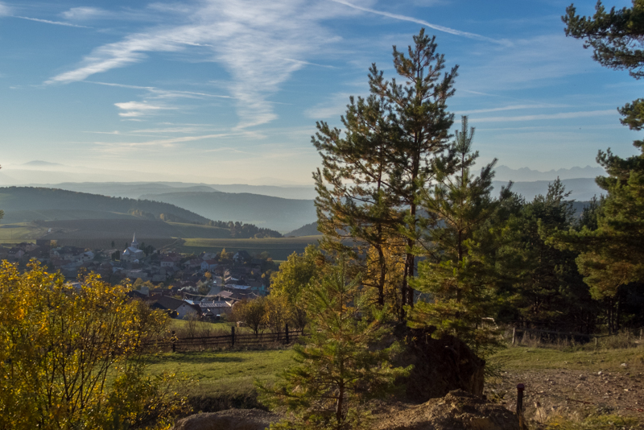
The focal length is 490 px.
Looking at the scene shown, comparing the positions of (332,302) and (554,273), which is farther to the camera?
(554,273)

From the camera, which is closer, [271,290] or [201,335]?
[201,335]

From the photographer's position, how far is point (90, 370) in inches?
526

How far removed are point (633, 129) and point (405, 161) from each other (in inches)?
322

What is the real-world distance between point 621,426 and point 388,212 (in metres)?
7.39

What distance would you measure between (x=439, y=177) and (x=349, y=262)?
5872 millimetres

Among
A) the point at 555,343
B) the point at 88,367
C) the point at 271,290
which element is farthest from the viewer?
the point at 271,290

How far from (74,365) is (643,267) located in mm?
17030

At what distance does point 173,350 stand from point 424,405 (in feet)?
92.1

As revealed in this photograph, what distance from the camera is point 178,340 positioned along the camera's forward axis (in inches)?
1295

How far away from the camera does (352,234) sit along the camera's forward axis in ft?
48.9

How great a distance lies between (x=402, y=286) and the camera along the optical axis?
14.9 m

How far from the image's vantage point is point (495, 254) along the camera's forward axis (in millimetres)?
12465

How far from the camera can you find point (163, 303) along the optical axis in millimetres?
63436

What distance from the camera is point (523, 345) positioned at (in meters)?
24.8

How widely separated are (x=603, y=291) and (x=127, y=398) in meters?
17.0

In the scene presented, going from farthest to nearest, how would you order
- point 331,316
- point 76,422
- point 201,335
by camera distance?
point 201,335 > point 76,422 > point 331,316

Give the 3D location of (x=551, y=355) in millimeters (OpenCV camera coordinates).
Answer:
(9708, 5961, 20631)

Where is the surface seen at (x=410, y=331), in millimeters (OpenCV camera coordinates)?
(2181, 2868, 11920)

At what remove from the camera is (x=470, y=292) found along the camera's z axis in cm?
939

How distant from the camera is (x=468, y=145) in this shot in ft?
37.4

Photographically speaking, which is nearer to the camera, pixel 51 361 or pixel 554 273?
pixel 51 361

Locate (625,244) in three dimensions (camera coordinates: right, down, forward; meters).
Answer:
(8.53, 0.85, 13.92)
